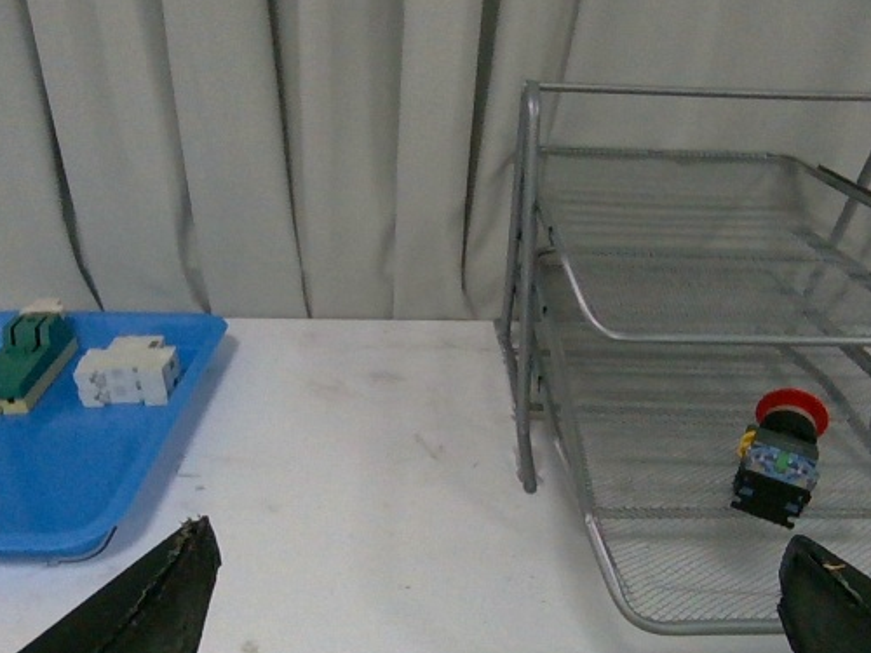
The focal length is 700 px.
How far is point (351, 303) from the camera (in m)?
0.725
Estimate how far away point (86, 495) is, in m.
0.496
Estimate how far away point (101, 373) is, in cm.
56.8
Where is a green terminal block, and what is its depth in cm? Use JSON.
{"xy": [21, 361], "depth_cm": 59.5}
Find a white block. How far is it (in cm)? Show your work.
Location: (126, 371)
Endpoints: (75, 370), (180, 370)
Size in the image = 180 - 75 = 105 px
True size ≈ 8.2 cm
Depth = focal length × true size / size in the image = 700 × 8.2 / 105 = 54.7 cm
